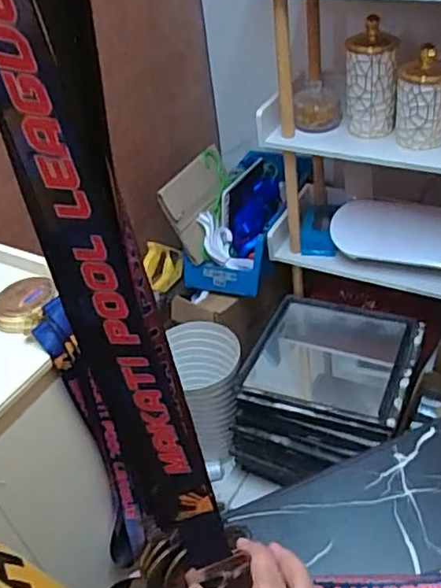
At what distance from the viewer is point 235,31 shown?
5.044 feet

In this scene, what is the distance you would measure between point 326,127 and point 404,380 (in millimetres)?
558

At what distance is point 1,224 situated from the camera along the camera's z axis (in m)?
1.142

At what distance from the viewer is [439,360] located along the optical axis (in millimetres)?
1423

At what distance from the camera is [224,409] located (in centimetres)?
136.2

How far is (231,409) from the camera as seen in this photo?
1354mm

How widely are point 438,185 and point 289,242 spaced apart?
0.371 m

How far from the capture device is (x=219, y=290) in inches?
57.30

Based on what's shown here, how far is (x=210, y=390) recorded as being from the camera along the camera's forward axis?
135.3cm

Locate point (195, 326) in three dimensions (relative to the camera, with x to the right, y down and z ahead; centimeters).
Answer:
(-5.2, 7.3, 145.4)

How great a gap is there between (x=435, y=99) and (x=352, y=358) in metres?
0.706

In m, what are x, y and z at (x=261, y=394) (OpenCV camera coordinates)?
(0.093, 0.213, 1.306)

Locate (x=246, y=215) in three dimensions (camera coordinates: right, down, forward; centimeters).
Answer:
(7.0, -20.1, 150.7)

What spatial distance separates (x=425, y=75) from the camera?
1078mm

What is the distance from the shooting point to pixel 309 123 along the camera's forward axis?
123.3 cm

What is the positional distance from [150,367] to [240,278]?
1.143 metres

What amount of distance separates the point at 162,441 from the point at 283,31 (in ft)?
3.353
